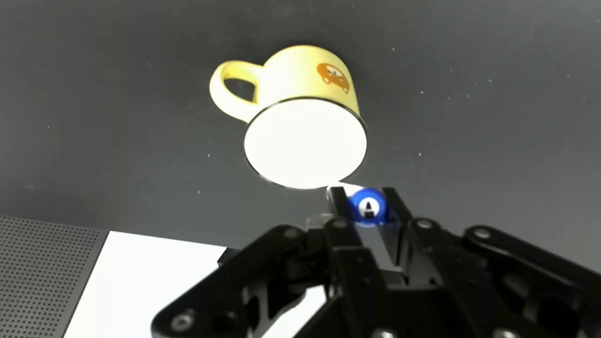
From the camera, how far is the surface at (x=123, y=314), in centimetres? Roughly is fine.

83 cm.

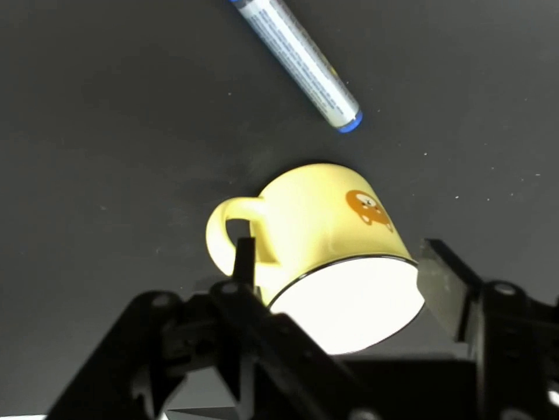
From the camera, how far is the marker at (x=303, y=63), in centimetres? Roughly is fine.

22 cm.

